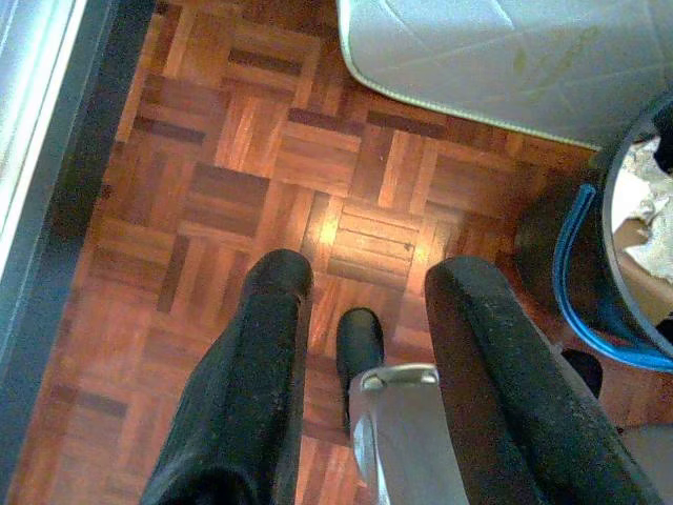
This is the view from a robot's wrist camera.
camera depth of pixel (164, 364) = 0.646 metres.
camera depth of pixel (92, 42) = 0.602 metres.
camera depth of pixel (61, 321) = 0.658 metres.
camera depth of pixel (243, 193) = 0.666 metres.
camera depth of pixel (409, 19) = 0.455 metres.
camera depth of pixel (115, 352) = 0.651 metres.
